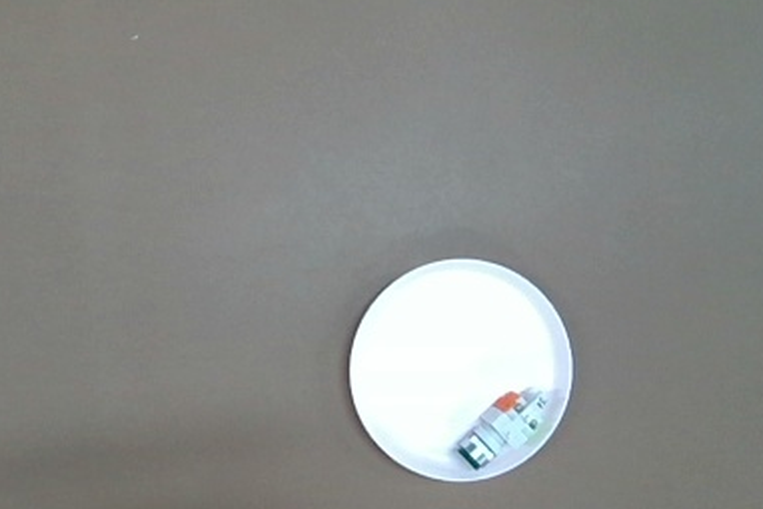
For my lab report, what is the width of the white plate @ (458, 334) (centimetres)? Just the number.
18.5
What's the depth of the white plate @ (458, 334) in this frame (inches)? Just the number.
25.6
